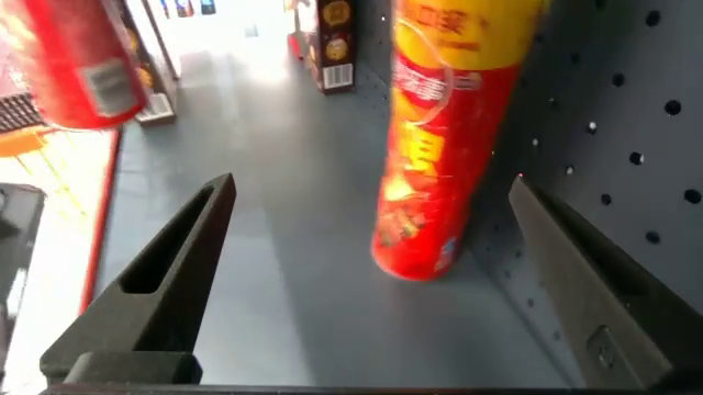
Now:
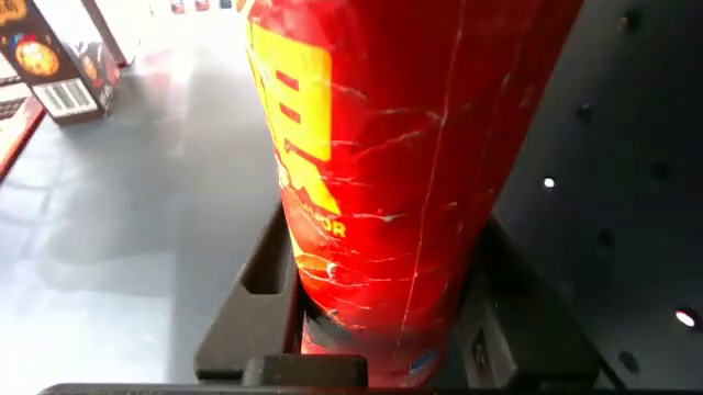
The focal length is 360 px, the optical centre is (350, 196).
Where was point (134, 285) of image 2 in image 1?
[240, 232]
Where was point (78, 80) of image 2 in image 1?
[162, 93]
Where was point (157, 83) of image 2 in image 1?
[206, 94]
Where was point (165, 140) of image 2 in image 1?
[228, 138]
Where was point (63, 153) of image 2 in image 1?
[149, 148]
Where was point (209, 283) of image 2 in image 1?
[291, 228]
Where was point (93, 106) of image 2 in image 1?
[170, 113]
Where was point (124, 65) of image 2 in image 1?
[177, 79]
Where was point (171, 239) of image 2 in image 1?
[257, 203]
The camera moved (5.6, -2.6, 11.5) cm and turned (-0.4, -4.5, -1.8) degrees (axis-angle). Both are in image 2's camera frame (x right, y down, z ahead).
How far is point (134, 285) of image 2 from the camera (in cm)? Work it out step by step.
Match in image 1: (240, 232)
Lens distortion: small
With the camera's turn undone = (240, 232) rotated by (0.4, 4.5, 1.8) degrees = (269, 226)
Disparity in x = 269 - 134 = 135 px
Pixels from centre = 269 - 350 = -81 px
Depth = (focal length × move right - pixels from centre × move ahead) / disparity = (360 × 5.6 - (-81) × 11.5) / 135 = (2016 - (-931.5)) / 135 = 2947.5 / 135 = 21.8 cm
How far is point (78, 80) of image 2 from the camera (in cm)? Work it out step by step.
Match in image 1: (162, 93)
Lens distortion: small
With the camera's turn undone = (162, 93) rotated by (0.4, 4.5, 1.8) degrees = (199, 89)
Disparity in x = 199 - 78 = 121 px
Pixels from centre = 199 - 350 = -151 px
Depth = (focal length × move right - pixels from centre × move ahead) / disparity = (360 × 5.6 - (-151) × 11.5) / 121 = (2016 - (-1736.5)) / 121 = 3752.5 / 121 = 31.0 cm
